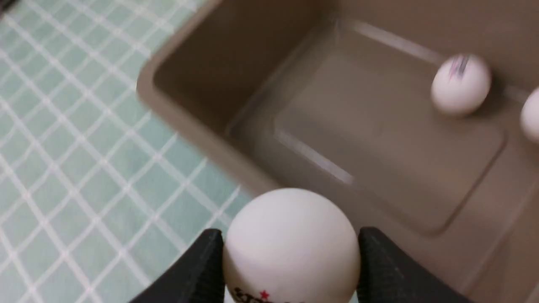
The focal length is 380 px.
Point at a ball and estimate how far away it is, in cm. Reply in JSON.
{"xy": [291, 253], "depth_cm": 9.1}
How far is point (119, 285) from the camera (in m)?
0.33
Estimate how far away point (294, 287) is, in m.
0.09
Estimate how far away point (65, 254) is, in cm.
36.1
